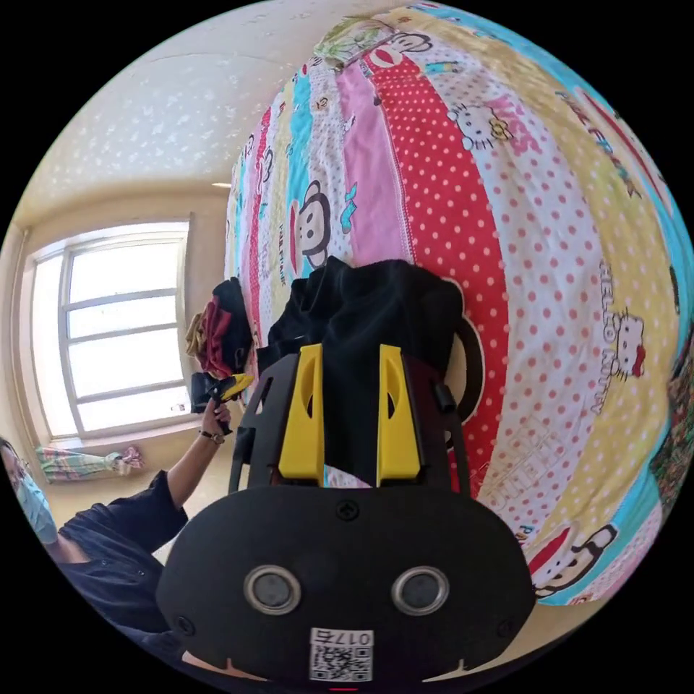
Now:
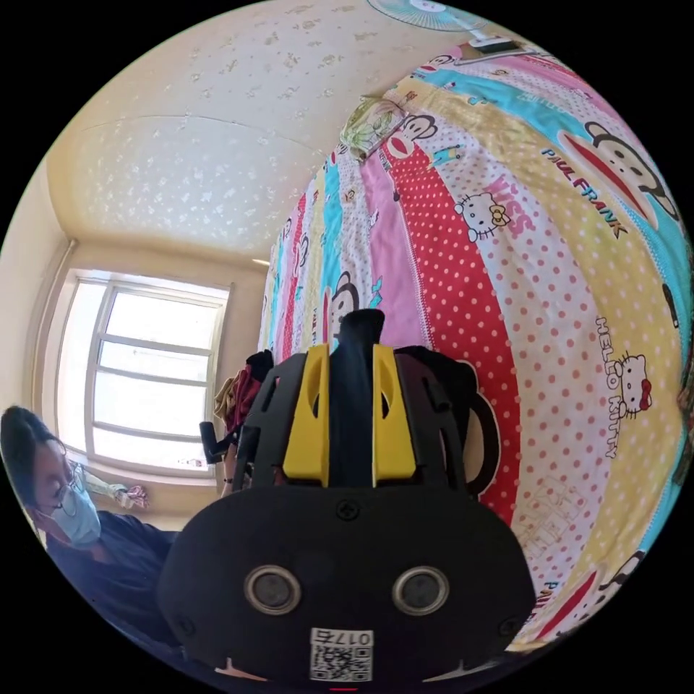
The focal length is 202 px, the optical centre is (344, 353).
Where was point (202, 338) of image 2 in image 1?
[166, 277]
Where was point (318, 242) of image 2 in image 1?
[283, 153]
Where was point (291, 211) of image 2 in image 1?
[254, 127]
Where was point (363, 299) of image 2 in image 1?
[334, 209]
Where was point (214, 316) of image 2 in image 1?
[176, 252]
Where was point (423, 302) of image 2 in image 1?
[404, 211]
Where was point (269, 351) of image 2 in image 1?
[235, 278]
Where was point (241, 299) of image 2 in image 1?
[203, 228]
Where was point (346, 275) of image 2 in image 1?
[315, 184]
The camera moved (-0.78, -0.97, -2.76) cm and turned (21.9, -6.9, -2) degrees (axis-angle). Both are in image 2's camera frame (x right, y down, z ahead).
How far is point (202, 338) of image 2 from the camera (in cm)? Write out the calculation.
In image 1: (166, 277)
Lens distortion: too large to triangulate
Estimated depth: about 149.5 cm
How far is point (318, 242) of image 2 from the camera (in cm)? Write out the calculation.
In image 1: (283, 153)
Lens distortion: too large to triangulate
Estimated depth: about 61.8 cm
